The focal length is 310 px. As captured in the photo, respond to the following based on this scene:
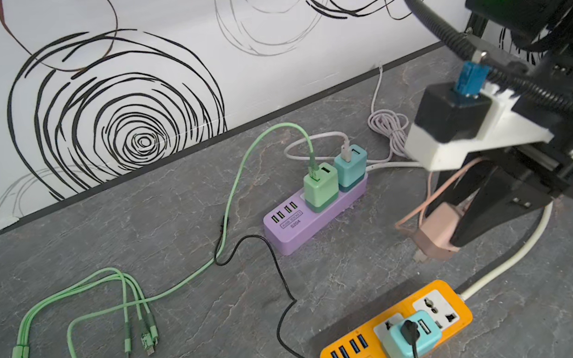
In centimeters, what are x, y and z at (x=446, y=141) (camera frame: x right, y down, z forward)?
(9.9, -2.1, 19.8)

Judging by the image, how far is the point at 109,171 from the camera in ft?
1.736

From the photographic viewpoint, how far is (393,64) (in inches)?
26.96

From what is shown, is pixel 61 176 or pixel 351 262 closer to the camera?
pixel 351 262

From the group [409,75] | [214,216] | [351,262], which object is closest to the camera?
[351,262]

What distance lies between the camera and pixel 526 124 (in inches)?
8.58

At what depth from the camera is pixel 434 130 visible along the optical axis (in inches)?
7.99

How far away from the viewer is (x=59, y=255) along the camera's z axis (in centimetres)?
41.8

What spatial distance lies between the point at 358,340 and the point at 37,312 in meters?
0.382

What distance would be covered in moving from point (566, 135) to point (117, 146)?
558 millimetres

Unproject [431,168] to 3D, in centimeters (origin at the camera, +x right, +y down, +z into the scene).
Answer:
(9.4, -0.6, 20.6)

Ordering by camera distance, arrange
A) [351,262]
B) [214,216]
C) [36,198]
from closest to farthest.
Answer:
[351,262] < [214,216] < [36,198]

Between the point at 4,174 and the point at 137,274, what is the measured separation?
265mm

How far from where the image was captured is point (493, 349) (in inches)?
12.56

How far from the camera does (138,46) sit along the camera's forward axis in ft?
1.482

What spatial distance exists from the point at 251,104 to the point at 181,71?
14.1 centimetres

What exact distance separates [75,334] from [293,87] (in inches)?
19.85

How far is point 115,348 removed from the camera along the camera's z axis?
1.104 feet

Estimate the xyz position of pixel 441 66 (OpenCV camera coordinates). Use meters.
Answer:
(0.309, -0.208, 0.645)

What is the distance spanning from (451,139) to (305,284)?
240 millimetres

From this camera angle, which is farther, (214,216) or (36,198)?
(36,198)

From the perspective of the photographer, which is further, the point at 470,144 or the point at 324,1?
the point at 324,1

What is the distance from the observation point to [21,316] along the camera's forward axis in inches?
14.40
